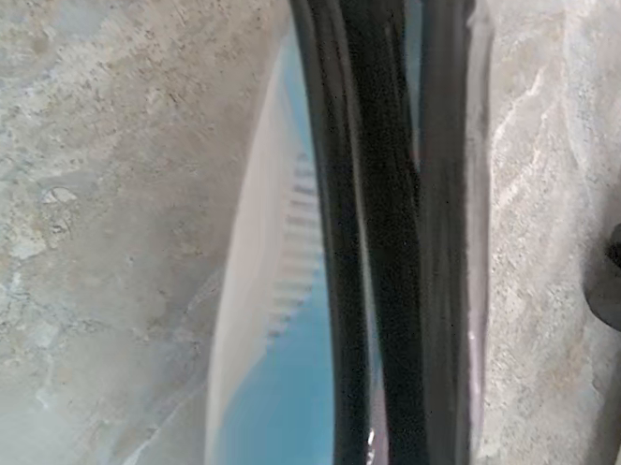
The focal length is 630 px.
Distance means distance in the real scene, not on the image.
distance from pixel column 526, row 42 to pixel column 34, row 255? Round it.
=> Between pixel column 526, row 42 and pixel column 34, row 255, the distance is 0.22 m.
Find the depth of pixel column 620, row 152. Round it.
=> The estimated depth of pixel column 620, row 152 from the camera is 0.33 m.
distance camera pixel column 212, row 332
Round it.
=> The distance from the camera to pixel column 212, row 332 comes out to 0.23 m.
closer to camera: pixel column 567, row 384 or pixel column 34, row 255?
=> Looking at pixel column 567, row 384 and pixel column 34, row 255, what sits nearer the lens is pixel column 34, row 255.
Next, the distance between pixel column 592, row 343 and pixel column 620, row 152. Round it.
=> A straight line from pixel column 592, row 343 to pixel column 620, row 152 would be 0.10 m long.
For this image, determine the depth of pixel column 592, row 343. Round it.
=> Measured from the camera, pixel column 592, row 343 is 0.32 m away.
